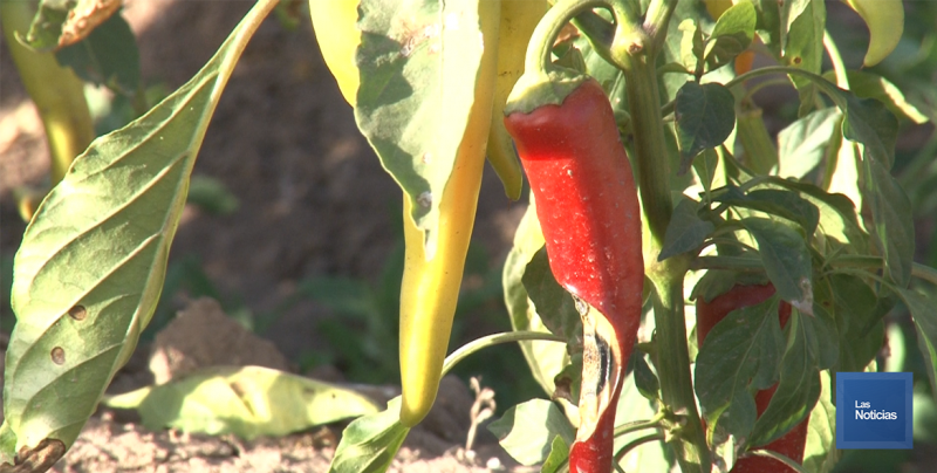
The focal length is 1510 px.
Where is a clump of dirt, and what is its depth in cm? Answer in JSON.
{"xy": [209, 343], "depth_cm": 70.1}
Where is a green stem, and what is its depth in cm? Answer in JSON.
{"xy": [496, 342], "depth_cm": 51.9}
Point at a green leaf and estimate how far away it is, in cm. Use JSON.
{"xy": [243, 402], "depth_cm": 64.8}
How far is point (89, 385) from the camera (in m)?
0.47
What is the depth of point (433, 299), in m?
0.45
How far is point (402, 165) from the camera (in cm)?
41.2
